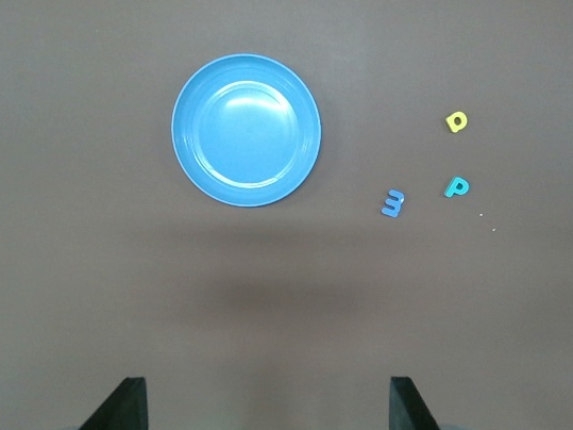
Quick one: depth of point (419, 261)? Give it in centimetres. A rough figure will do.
61 cm
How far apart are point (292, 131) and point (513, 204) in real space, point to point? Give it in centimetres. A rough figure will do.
34 cm
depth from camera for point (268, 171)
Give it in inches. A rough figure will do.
23 in
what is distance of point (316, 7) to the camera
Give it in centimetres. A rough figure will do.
54 cm
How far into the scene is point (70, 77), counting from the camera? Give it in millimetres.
564 mm
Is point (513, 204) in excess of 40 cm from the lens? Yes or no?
yes
